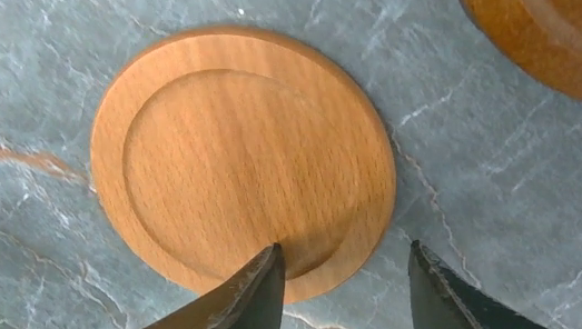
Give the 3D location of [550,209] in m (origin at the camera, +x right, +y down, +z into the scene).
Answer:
(0.079, 0.013, 0.137)

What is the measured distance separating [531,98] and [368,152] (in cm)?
4.7

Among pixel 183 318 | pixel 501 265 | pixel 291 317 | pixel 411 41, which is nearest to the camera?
pixel 183 318

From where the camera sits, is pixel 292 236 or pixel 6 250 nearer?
pixel 292 236

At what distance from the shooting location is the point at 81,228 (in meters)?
0.170

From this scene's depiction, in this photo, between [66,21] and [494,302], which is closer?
[494,302]

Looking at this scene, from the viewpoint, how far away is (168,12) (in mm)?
135

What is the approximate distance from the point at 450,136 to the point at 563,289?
0.225 ft

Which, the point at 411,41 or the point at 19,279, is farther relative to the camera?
the point at 19,279

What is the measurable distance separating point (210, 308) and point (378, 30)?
0.080m

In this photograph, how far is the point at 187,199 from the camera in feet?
0.493

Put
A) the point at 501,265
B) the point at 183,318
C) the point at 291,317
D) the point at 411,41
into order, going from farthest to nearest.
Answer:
the point at 291,317 → the point at 501,265 → the point at 411,41 → the point at 183,318

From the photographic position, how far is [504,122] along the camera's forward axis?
0.129m

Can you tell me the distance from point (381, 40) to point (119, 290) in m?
0.127

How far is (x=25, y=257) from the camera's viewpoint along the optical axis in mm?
180

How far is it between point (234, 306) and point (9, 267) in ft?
0.414

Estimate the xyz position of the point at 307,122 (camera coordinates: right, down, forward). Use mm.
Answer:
(5, -11, 135)

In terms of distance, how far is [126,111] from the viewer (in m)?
0.143

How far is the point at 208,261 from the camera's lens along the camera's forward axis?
158 millimetres

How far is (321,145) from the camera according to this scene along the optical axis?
5.38 inches

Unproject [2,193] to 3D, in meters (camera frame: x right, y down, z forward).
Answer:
(-0.094, 0.010, 0.169)

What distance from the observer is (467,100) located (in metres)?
0.129

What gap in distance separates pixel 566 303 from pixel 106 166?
15.5 centimetres
